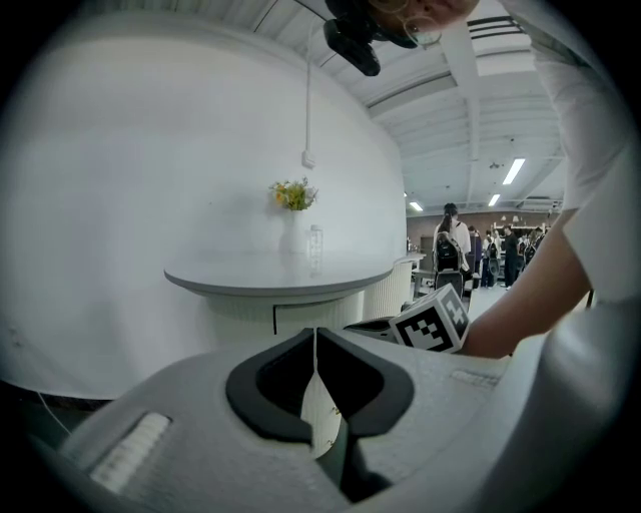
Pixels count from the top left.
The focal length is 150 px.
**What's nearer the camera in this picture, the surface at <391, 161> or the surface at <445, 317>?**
Looking at the surface at <391, 161> and the surface at <445, 317>, what sits nearer the lens is the surface at <445, 317>.

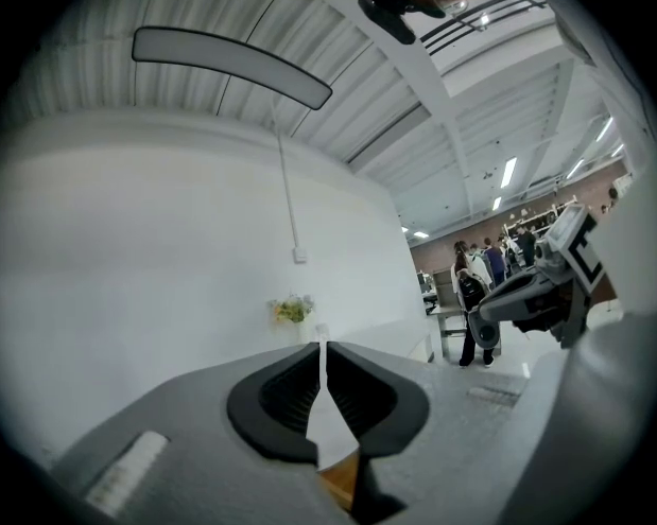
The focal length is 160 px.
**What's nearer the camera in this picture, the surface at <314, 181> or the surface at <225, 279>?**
Looking at the surface at <314, 181> and the surface at <225, 279>, what sits nearer the lens is the surface at <225, 279>.

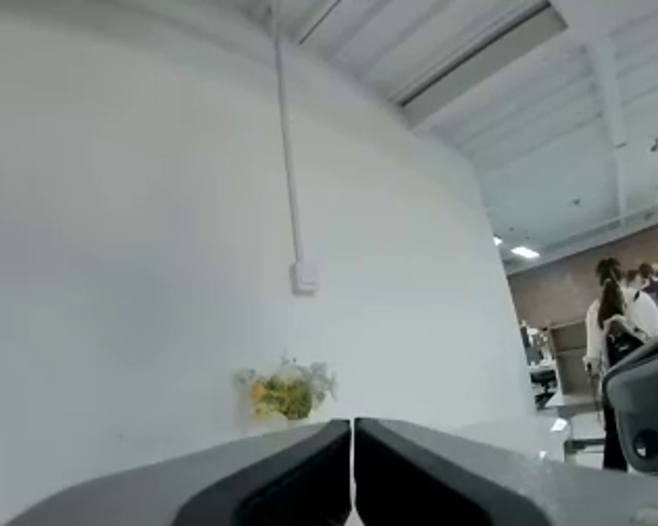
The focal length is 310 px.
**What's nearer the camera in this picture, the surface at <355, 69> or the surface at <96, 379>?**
Looking at the surface at <355, 69> and the surface at <96, 379>, what sits nearer the lens is the surface at <96, 379>.

